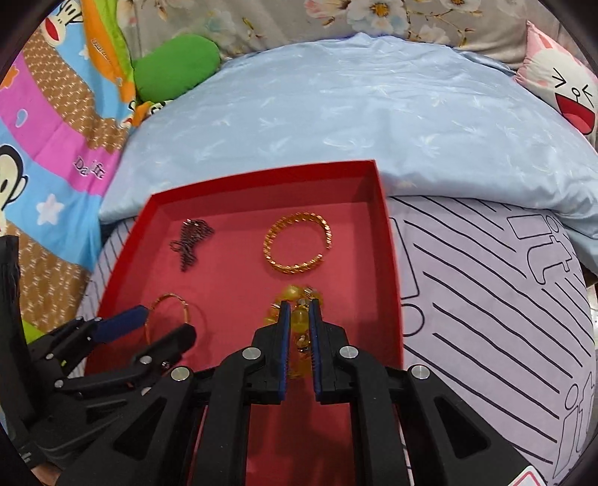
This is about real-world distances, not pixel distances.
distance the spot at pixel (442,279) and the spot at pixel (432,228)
about 4.9 centimeters
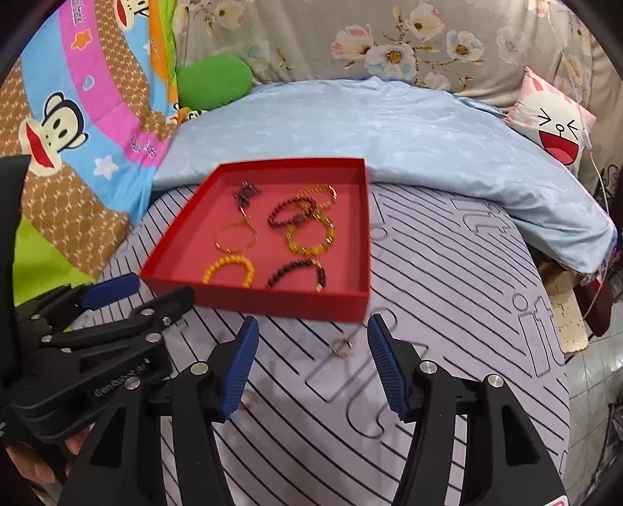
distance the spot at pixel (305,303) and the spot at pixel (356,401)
about 9.3 centimeters
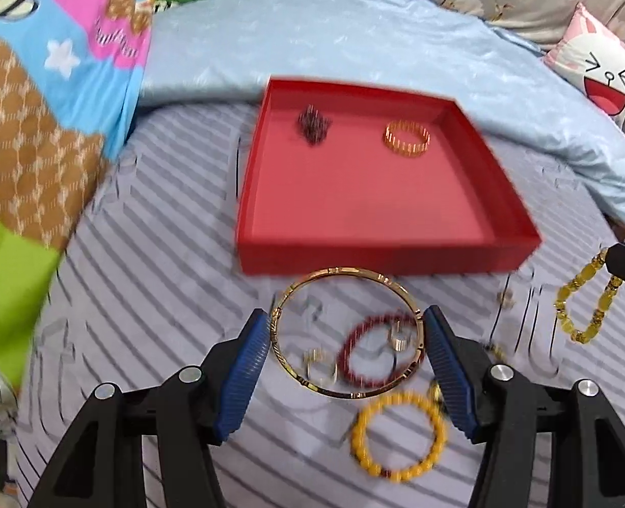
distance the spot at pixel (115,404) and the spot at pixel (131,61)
about 47.2 centimeters
